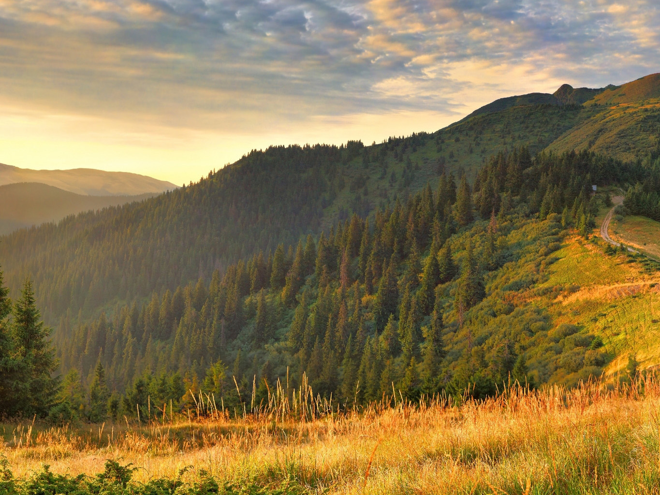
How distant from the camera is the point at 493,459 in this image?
701cm

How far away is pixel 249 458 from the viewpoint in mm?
7663

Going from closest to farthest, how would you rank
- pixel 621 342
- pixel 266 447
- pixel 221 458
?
pixel 221 458 < pixel 266 447 < pixel 621 342

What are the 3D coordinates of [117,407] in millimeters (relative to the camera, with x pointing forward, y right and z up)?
(65591, -26016, -19582)

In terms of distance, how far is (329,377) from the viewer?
243 ft

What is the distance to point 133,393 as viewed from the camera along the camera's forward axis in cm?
6443

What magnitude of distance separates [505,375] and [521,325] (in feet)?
59.4

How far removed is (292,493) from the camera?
18.5 ft

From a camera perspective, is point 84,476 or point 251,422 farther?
point 251,422

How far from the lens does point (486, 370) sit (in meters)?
46.9

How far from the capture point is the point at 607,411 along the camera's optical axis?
29.1ft

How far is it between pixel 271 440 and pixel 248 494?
5550 millimetres

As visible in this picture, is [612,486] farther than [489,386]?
No

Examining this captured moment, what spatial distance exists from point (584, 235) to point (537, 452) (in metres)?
69.4

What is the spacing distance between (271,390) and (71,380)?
55.5 m

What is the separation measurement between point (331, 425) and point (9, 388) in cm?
2032

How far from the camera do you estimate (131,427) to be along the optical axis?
15042mm

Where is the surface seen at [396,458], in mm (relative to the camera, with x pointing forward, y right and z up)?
(7241, 871, -2796)

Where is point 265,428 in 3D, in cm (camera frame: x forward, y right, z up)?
(1015, -122, -338)

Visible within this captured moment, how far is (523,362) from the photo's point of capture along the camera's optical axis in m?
43.4

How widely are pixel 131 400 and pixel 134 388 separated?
7.12 meters

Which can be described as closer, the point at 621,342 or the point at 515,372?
the point at 515,372

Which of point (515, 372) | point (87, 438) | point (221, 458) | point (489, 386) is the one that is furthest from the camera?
point (515, 372)
